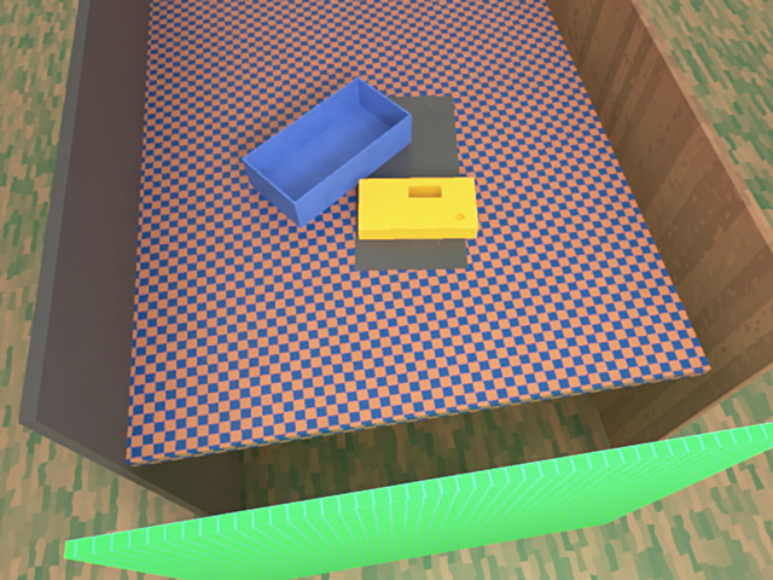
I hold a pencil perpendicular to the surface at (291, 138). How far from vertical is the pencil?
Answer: 90 deg.
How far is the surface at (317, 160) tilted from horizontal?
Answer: 0 deg.
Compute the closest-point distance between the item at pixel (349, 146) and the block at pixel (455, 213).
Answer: 0.015 m.
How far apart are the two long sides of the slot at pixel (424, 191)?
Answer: 0.028 m.
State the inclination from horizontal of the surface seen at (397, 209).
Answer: 0 deg.
